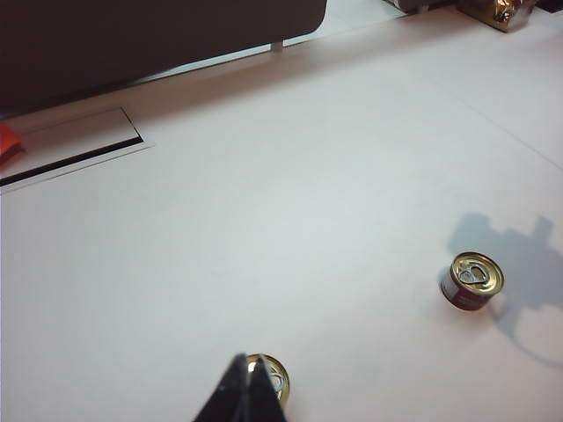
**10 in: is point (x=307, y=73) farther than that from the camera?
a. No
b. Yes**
b

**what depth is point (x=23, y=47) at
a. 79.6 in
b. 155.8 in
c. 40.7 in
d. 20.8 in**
d

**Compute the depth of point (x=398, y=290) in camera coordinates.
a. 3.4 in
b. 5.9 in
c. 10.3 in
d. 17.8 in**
d

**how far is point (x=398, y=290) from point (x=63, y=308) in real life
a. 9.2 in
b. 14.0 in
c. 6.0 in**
b

